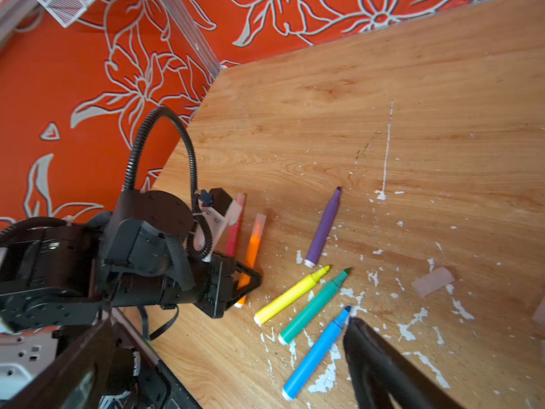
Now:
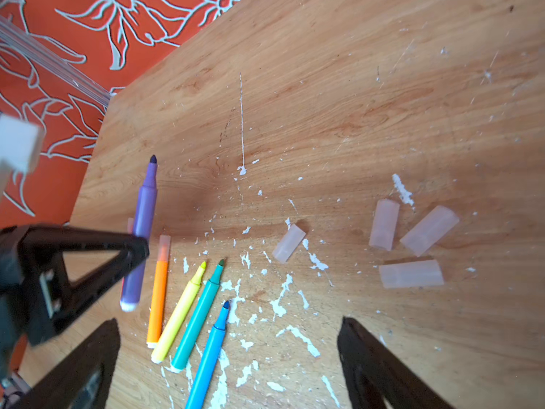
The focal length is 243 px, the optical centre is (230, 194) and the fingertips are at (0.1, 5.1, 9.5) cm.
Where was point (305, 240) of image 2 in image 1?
[450, 285]
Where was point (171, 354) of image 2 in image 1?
[274, 327]
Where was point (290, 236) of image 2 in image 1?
[437, 277]
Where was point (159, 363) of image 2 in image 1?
[258, 329]
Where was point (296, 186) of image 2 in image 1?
[447, 233]
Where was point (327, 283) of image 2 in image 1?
[469, 332]
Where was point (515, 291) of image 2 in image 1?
out of view
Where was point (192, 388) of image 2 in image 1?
[299, 364]
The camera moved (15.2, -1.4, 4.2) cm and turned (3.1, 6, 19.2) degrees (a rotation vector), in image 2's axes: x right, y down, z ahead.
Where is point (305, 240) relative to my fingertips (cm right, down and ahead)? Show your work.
Match in image 1: (450, 285)
Lens distortion: small
Without the rotation = (450, 285) rotated by (-3.1, -6, -19.2) degrees = (428, 223)
Shift in x = 428 − 305 = 123 px
Pixels from centre = 428 − 230 = 198 px
Depth = (focal length × move right − pixels from centre × move ahead) / shift = (243 × 15.2 − 198 × 4.2) / 123 = (3693.6 − 831.6) / 123 = 2862 / 123 = 23.3 cm
Right of the camera ≈ 7.2 cm
Down from the camera ≈ 4.1 cm
From the fingertips = (right, down, depth) − fingertips = (7.2, 4.1, 23.3) − (0.1, 5.1, 9.5) = (7.1, -1.0, 13.8) cm
Would the fingertips close on that exact spot? no
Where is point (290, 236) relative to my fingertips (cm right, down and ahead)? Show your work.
Match in image 1: (437, 277)
Lens distortion: small
Without the rotation = (437, 277) rotated by (-3.1, -6, -19.2) degrees = (415, 220)
Shift in x = 415 − 290 = 125 px
Pixels from centre = 415 − 230 = 185 px
Depth = (focal length × move right − pixels from centre × move ahead) / shift = (243 × 15.2 − 185 × 4.2) / 125 = (3693.6 − 777) / 125 = 2916.6 / 125 = 23.3 cm
Right of the camera ≈ 5.8 cm
Down from the camera ≈ 3.8 cm
From the fingertips = (right, down, depth) − fingertips = (5.8, 3.8, 23.3) − (0.1, 5.1, 9.5) = (5.7, -1.3, 13.8) cm
Would the fingertips close on that exact spot? no
